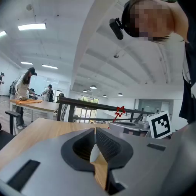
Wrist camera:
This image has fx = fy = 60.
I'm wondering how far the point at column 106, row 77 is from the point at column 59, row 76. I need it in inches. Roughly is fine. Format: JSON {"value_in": 166}
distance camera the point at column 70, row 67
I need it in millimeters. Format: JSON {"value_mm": 4364}
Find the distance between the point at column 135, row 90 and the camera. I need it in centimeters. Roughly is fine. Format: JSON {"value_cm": 550}
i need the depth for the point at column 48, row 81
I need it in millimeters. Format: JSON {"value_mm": 3763}
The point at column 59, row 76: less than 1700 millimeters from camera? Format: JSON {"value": false}
